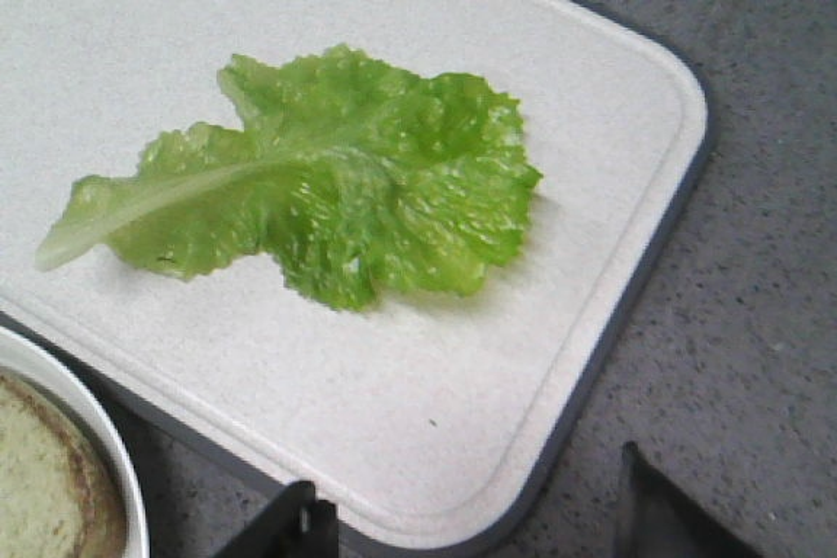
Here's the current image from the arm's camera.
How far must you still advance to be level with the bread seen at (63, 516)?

Approximately 0.076 m.

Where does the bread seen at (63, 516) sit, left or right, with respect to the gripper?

Left.

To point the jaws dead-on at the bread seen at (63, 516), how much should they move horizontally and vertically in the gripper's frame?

Left 0.117 m, down 0.051 m.

